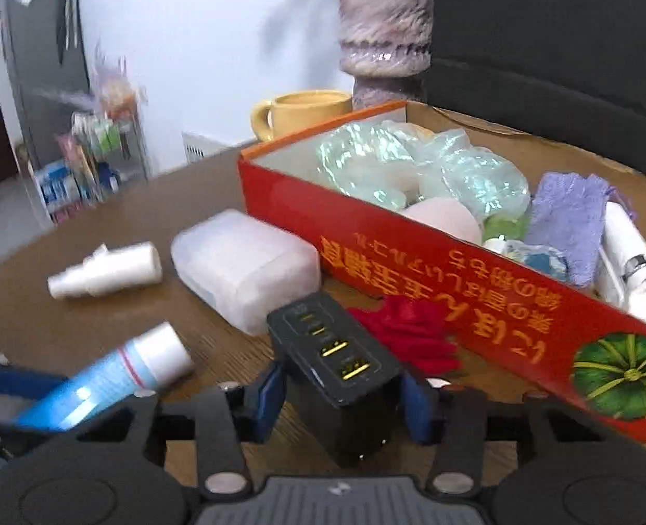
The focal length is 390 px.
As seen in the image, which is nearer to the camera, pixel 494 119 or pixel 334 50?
pixel 494 119

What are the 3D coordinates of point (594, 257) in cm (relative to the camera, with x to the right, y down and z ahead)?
(17.2, -0.5, 20.4)

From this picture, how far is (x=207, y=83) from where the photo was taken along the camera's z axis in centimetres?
95.3

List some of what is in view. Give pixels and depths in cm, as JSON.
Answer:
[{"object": "white tube", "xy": [628, 251], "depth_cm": 18.9}, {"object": "purple cloth", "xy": [570, 215], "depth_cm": 24.2}, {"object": "box", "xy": [445, 277], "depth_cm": 18.9}, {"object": "crumpled plastic bag", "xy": [414, 168], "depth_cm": 25.1}, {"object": "red fabric flower", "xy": [409, 332], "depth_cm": 17.6}, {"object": "black USB charger", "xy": [336, 361], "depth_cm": 13.9}]

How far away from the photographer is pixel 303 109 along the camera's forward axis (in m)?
0.384

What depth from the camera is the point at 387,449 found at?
0.161 m

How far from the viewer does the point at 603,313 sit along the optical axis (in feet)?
0.429

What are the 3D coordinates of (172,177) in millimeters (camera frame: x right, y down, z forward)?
(-186, -105, 446)

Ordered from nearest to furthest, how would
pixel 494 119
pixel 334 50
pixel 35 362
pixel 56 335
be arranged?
pixel 35 362
pixel 56 335
pixel 494 119
pixel 334 50

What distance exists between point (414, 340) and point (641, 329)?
0.343ft

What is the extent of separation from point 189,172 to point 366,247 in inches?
12.54

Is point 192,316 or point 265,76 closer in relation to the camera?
point 192,316

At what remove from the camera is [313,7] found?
0.584 meters

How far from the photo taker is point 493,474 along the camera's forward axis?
14.0 centimetres

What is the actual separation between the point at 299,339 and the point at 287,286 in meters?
0.078

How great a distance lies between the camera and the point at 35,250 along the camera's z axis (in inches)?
13.38

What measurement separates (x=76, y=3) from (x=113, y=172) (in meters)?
1.196

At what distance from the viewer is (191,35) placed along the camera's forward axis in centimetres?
90.8
